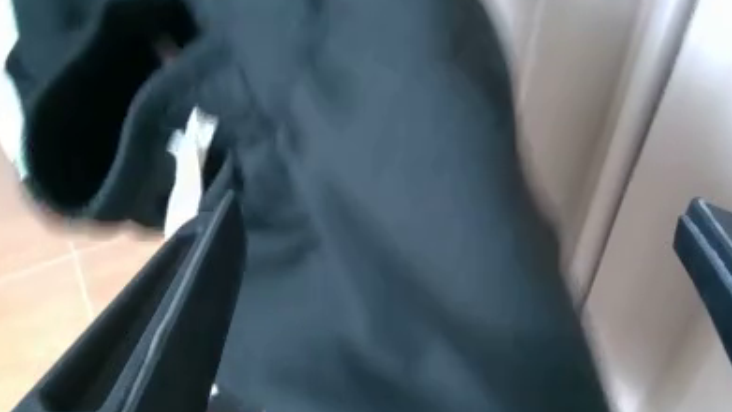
**Question:** Tell me how far it is between the spot at (708, 409) and the spot at (678, 180). Measure in metres. Just the number.
**Answer:** 0.346

**Question:** Quick one: the spot at (42, 323) or the spot at (633, 92), which is farther out from the camera?
**Answer:** spot at (42, 323)

**Question:** Work out how much farther the spot at (36, 272) lies from the camera than the spot at (721, 396) does. Measure in metres. Just the number.
**Answer:** 0.908

**Question:** Depth of the spot at (678, 180) from the viewer in metres? Just the number.
**Answer:** 0.742

**Question:** I need the actual distance from the spot at (36, 272) to the spot at (575, 36), not the on-screen one. Measure in metres. Just the number.
**Answer:** 1.523

**Question:** What's the camera depth reading for the spot at (575, 36) in metres? Just the number.
**Answer:** 0.813

**Question:** Quick sanity check: the spot at (708, 409) more than 1.3 metres out from the camera?
**Answer:** No

**Question:** how far apart the spot at (42, 323) and the spot at (721, 396)
Measure in metres. Just the number.
**Answer:** 1.523

